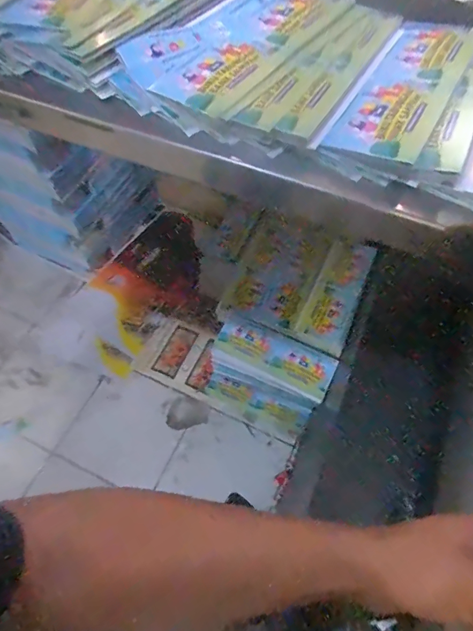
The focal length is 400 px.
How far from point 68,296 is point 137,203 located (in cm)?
42.0

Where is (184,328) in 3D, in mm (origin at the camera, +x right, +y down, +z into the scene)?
(-176, 45, 1342)

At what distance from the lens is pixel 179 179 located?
1.370 m

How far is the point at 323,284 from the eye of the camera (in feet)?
3.603

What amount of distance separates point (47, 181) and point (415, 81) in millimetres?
1025

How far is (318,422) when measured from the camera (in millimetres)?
1144

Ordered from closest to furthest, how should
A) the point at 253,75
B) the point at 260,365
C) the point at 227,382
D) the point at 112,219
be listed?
the point at 253,75 → the point at 260,365 → the point at 227,382 → the point at 112,219

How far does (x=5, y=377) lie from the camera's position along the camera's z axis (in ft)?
4.183

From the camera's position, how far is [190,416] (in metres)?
1.185

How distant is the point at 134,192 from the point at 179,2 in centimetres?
84.8

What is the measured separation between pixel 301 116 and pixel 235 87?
0.086m

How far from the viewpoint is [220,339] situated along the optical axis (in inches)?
42.92

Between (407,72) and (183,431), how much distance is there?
1016mm

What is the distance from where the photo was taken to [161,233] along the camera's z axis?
4.832ft

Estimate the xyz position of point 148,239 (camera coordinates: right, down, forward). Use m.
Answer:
(-0.324, -0.281, 1.473)

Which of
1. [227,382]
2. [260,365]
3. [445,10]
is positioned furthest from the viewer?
[227,382]

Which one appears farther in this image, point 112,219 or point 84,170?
point 112,219

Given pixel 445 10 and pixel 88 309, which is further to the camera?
pixel 88 309

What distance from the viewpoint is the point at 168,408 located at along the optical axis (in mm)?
1204

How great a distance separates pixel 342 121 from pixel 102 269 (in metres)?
1.227

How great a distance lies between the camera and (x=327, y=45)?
498mm

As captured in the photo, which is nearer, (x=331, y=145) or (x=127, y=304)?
(x=331, y=145)

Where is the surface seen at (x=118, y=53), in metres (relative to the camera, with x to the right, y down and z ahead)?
(-0.145, -0.321, 0.485)
